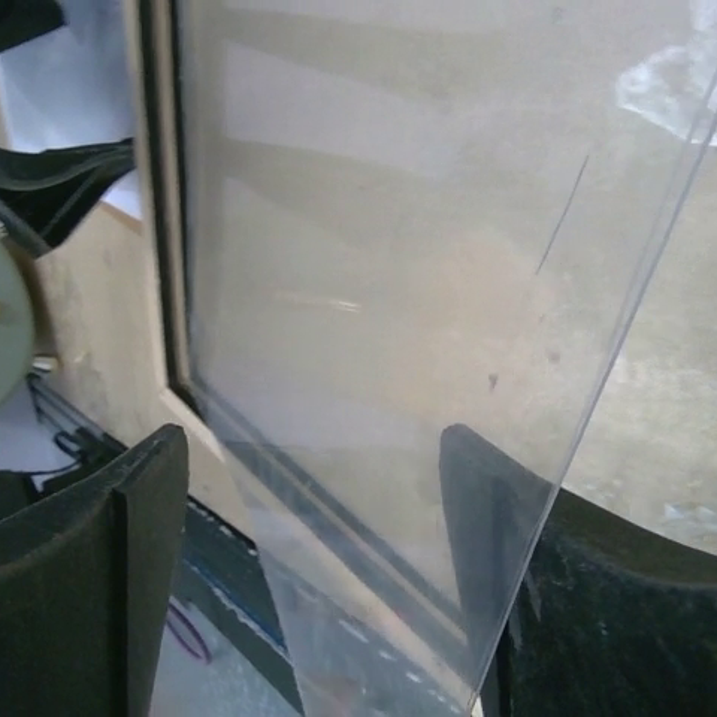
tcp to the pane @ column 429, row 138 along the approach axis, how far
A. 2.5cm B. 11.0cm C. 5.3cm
B
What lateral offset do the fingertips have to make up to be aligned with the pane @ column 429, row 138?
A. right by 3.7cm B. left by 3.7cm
A
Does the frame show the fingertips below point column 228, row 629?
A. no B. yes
A
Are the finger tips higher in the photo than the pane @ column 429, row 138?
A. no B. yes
A
